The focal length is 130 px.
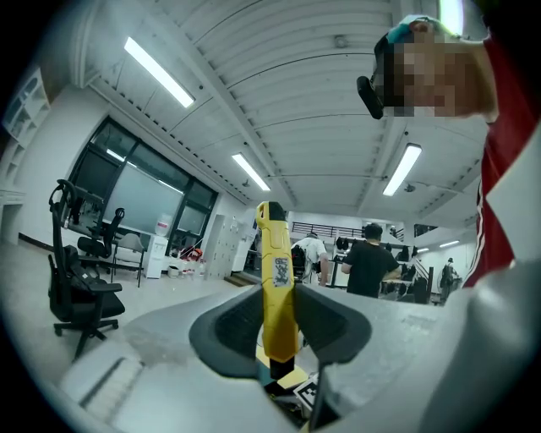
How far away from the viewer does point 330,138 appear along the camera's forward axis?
155.0 centimetres

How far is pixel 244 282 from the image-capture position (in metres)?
3.252

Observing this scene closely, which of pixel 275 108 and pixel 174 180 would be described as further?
pixel 174 180

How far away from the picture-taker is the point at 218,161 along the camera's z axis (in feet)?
8.888

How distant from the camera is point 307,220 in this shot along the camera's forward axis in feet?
20.128

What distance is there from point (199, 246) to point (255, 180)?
247.5cm

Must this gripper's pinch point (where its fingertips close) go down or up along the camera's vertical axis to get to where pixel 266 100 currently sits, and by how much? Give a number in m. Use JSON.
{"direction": "up", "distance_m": 1.515}

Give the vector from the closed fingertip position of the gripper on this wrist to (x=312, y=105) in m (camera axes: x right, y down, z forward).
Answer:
(0.452, -1.398, 1.061)

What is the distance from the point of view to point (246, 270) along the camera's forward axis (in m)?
4.363

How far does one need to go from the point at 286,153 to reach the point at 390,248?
286.7 cm

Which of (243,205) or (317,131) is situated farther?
(243,205)

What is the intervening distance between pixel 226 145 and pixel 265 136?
0.838 meters

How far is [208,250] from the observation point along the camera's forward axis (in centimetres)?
315.2

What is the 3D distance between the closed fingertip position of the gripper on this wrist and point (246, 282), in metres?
3.660

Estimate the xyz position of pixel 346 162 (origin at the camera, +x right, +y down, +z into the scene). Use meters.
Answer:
(1.241, -0.968, 1.902)

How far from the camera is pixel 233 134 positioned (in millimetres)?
1859

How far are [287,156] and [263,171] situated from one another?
0.780 metres

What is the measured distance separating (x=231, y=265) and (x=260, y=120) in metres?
3.635

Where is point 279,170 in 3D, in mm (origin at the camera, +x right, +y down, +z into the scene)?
(133, -1045, 2610)

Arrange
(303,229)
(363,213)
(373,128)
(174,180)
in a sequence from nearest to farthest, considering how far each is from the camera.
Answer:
(373,128), (174,180), (363,213), (303,229)

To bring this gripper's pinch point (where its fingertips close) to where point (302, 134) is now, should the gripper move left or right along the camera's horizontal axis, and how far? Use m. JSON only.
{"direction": "right", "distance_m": 0.414}

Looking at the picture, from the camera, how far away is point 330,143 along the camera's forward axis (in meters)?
1.633

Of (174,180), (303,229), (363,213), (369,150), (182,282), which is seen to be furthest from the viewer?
(303,229)

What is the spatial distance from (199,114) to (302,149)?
68.52 inches

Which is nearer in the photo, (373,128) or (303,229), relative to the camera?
(373,128)

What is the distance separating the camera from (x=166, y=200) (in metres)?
2.492

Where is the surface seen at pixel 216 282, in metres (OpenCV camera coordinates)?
(-1.428, 1.609, 2.908)
